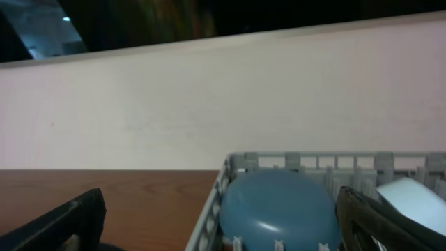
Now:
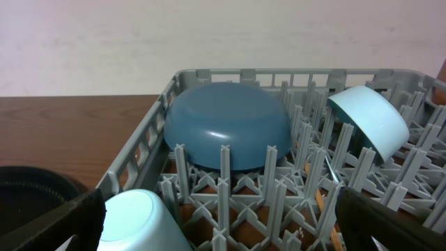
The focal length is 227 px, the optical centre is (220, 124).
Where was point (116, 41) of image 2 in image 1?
[176, 126]
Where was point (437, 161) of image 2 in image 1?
out of view
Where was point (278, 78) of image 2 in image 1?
[322, 160]
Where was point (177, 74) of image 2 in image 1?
[227, 157]
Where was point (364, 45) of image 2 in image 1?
[409, 125]
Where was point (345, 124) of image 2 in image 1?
hidden
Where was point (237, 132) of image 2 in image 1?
[288, 226]
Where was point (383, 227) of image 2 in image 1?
on the gripper
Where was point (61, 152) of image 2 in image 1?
[128, 228]
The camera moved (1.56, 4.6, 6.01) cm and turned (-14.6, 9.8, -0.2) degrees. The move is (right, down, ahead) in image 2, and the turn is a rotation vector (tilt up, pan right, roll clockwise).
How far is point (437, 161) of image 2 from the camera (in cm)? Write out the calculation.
Match in image 1: out of view, so can't triangulate
Depth by eye ≈ 34.9 cm
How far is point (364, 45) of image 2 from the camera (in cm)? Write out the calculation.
Match in image 1: (409, 125)
Lens distortion: small
Corrected for the turn = (409, 125) rotated by (14.6, -9.8, 0.2) degrees = (355, 70)
Parallax in y = 70 - 45 = 25 px
Pixels from centre = 70 - 124 = -54 px
Depth = (focal length * move down - pixels from centre * move ahead) / parallax = (227 * 4.6 - (-54) * 6.01) / 25 = (1044.2 - (-324.54)) / 25 = 1368.74 / 25 = 54.7 cm
